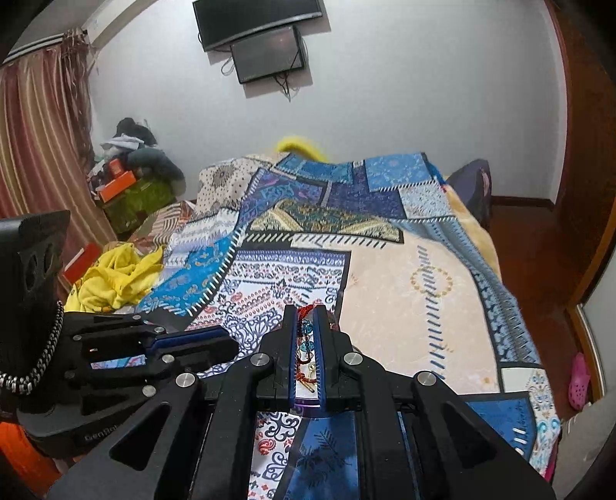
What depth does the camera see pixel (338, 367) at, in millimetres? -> 76 millimetres
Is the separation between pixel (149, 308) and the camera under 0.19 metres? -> no
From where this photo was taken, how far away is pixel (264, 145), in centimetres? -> 139.6 centimetres
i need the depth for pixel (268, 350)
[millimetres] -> 86 millimetres
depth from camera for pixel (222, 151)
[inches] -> 57.5 inches
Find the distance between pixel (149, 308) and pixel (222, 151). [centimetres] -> 144.6 centimetres
